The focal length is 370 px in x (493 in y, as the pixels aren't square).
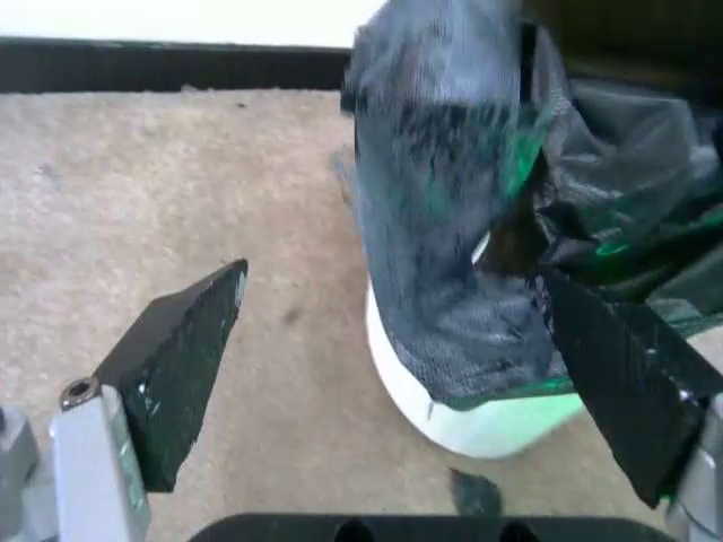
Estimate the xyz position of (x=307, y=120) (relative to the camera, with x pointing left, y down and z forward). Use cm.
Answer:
(7.8, -16.8, 54.0)

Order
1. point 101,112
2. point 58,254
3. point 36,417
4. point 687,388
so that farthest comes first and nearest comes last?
point 101,112 > point 58,254 > point 36,417 > point 687,388

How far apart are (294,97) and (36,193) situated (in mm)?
329

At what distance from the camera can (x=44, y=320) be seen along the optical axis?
329 mm

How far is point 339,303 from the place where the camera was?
15.85 inches

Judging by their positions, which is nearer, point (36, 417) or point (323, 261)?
point (36, 417)

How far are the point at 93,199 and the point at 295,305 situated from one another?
246 mm

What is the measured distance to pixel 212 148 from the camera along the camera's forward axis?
1.567 ft

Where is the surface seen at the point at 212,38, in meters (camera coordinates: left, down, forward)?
(0.193, -0.229, 0.476)

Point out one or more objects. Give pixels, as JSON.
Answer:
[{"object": "garbage bag", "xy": [452, 226]}]

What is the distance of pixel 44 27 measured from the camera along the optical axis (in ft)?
1.365

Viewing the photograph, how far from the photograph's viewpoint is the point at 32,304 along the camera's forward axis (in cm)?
33.4

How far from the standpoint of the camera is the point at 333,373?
0.363 metres

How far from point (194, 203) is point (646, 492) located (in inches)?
17.55

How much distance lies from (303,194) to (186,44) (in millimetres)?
211

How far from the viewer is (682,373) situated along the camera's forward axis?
77mm

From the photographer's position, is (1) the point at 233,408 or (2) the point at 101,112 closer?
(1) the point at 233,408

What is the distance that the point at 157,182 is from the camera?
17.09 inches
